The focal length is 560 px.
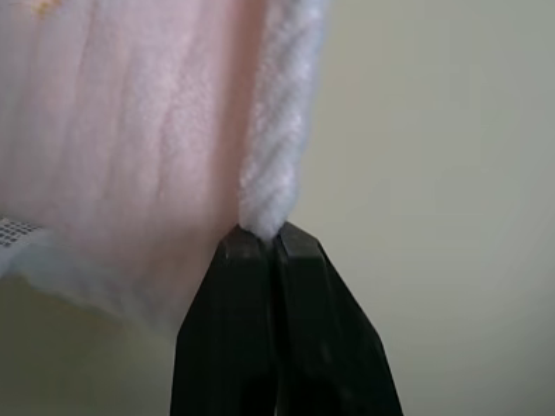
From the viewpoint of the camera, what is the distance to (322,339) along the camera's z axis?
0.110 m

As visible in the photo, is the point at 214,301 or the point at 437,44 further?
the point at 437,44

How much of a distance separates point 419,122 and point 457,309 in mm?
64

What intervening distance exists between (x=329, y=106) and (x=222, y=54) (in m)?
0.036

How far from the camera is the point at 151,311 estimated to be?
0.180 meters

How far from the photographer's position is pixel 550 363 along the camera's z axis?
210mm

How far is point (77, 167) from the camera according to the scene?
166mm

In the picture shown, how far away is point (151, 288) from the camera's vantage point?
17.6 centimetres

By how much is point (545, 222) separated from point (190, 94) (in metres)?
0.128

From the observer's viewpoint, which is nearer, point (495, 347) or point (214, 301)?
point (214, 301)

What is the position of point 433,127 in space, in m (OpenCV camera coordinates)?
(0.048, -0.025, 0.179)

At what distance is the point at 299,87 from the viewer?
0.509 ft

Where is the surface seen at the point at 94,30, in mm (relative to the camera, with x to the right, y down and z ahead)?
(-56, -54, 162)

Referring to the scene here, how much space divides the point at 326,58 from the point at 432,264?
0.247 feet

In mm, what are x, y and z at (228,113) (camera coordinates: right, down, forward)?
(-15, -29, 167)

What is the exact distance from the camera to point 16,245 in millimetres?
152

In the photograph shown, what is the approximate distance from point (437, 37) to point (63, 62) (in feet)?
0.378

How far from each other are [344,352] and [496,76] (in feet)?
0.387

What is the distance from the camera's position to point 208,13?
0.546 feet

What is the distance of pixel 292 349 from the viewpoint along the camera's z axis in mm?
107
